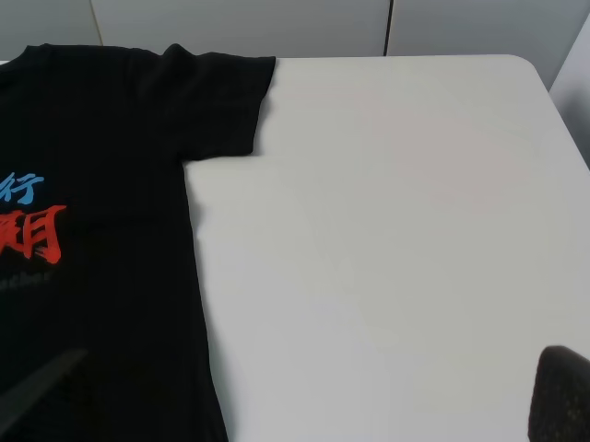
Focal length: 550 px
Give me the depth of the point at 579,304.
42.8 cm
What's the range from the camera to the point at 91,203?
49.5 cm
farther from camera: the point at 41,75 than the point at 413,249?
yes
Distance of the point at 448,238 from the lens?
47.1 cm
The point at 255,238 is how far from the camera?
47.2 cm
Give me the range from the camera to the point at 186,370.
38.5 cm
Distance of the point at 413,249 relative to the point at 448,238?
3.3 cm
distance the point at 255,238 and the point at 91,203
15.1 cm
